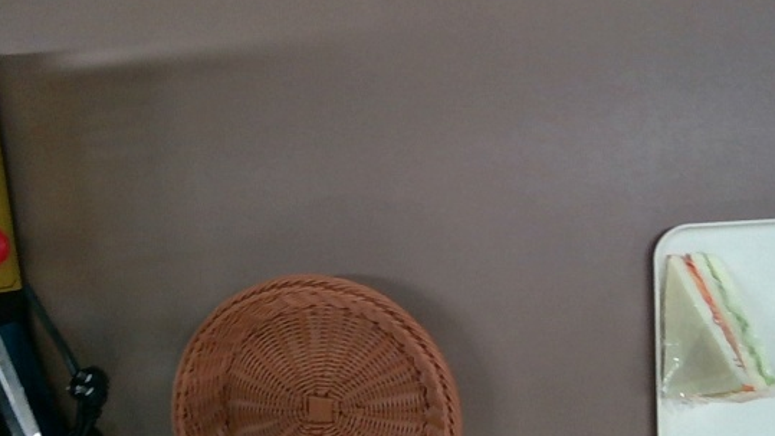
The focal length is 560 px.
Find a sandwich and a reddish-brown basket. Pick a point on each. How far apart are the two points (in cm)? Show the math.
Sandwich: at (715, 357), depth ~ 55.3 cm
Reddish-brown basket: at (318, 405), depth ~ 58.8 cm
Difference across the image ~ 40.5 cm
Depth difference = 58.8 - 55.3 = 3.5 cm
Total distance = sqrt(difference across the image**2 + depth difference**2) = sqrt(40.5**2 + 3.5**2) = 40.7 cm
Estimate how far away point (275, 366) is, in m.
0.59
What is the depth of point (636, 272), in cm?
55.7
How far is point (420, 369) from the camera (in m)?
0.56
